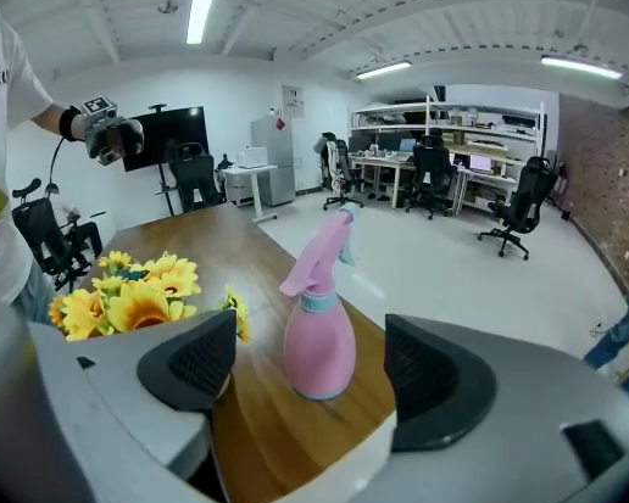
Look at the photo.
Question: Find a pink spray bottle and give the pixel.
Answer: 319,330

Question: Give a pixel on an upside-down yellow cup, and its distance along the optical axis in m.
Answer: I don't see an upside-down yellow cup.

